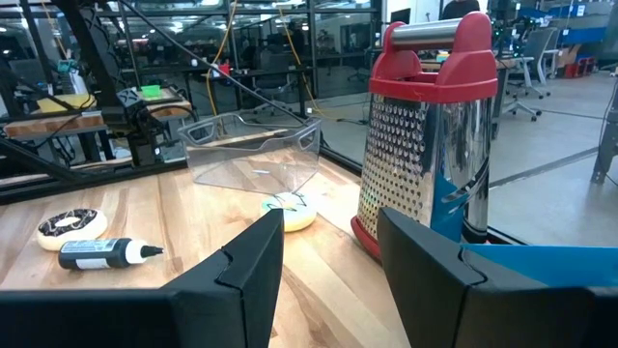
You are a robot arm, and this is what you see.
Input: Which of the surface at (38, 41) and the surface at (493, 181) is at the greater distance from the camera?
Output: The surface at (493, 181)
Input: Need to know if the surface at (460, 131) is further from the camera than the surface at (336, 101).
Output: No
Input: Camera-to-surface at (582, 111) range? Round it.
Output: About 3.8 m
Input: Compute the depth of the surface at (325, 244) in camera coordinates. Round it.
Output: About 0.4 m
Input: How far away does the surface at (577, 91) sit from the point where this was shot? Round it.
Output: About 4.7 m
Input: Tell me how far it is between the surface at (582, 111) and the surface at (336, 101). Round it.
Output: About 3.1 m
